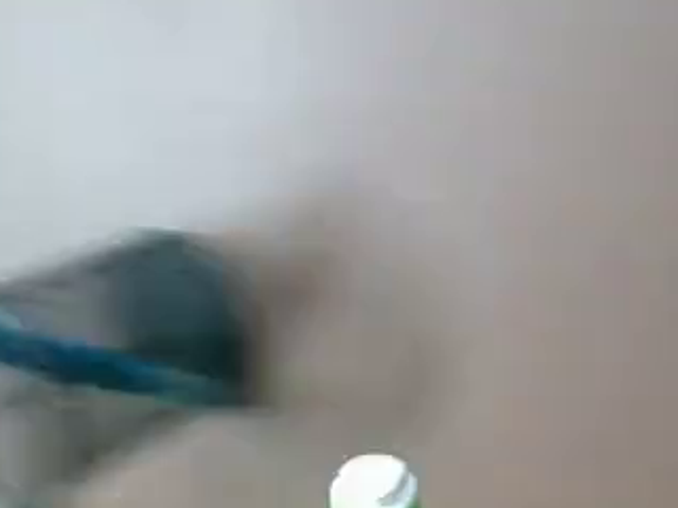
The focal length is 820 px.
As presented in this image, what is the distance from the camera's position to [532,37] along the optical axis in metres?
0.24

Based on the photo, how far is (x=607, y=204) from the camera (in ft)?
0.78

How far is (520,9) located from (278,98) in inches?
3.83

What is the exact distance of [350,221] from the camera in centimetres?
29.5

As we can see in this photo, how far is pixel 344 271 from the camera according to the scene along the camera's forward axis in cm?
30.3

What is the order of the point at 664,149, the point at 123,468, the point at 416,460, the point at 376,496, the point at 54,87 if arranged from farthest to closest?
the point at 123,468
the point at 54,87
the point at 416,460
the point at 664,149
the point at 376,496

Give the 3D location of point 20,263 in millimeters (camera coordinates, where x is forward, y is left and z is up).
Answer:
(422, 155, -5)

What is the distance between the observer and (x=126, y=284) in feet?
1.07

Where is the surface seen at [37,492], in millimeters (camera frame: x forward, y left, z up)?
(326, 116, -93)

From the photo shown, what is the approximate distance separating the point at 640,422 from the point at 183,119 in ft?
0.67

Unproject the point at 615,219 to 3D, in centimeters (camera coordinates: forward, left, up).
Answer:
(23.6, -8.2, 1.0)

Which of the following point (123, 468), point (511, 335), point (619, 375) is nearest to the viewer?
point (619, 375)

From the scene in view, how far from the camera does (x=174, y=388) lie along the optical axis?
340 mm

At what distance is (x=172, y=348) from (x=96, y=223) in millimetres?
78

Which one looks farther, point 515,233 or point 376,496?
point 515,233

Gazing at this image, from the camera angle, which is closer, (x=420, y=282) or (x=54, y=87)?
(x=420, y=282)

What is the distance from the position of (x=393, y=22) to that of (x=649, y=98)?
86 mm

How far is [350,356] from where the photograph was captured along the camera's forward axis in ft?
1.02

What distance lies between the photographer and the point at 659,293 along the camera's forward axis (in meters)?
0.23

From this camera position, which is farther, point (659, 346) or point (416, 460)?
point (416, 460)

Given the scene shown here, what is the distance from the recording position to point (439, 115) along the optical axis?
26.3 cm

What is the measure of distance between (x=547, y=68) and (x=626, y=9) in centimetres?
2.8

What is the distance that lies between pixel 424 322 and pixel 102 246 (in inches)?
6.54
